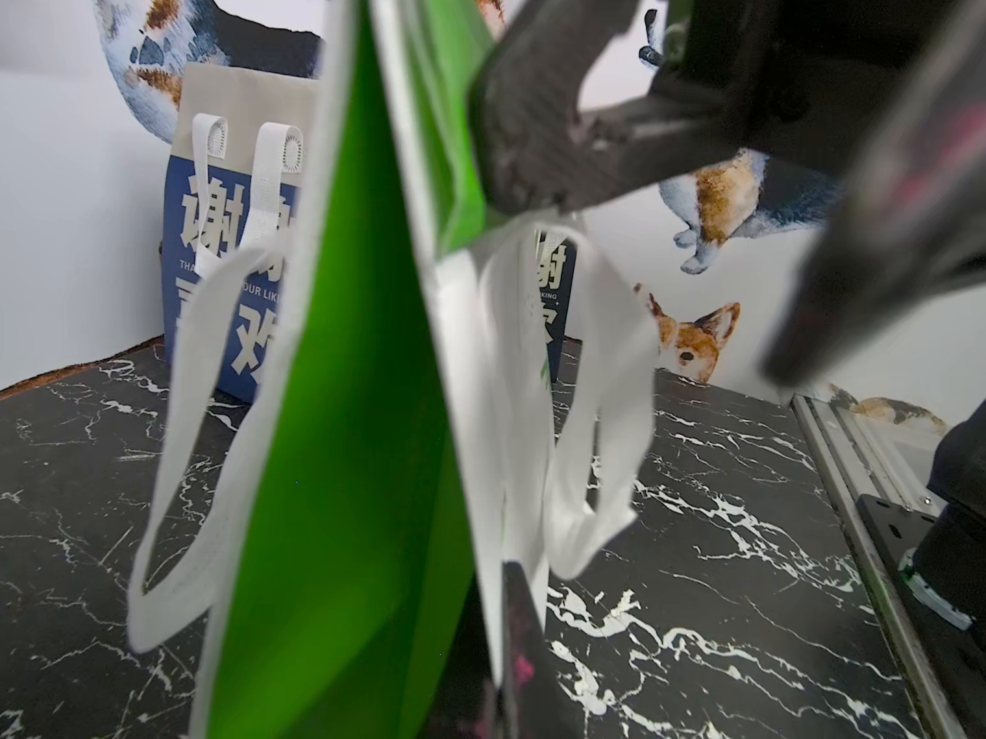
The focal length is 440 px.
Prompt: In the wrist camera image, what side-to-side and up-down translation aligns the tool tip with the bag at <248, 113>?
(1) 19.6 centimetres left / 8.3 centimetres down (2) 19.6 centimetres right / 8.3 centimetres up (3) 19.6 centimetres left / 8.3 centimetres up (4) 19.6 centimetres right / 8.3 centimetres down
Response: 3

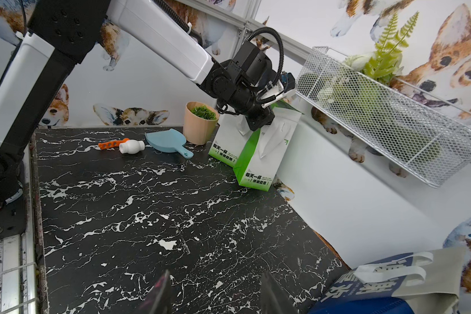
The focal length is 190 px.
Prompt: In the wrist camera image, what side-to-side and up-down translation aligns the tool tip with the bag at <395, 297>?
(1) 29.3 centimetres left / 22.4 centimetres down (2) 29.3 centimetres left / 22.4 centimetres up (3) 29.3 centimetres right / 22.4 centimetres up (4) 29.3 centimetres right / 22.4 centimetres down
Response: 4

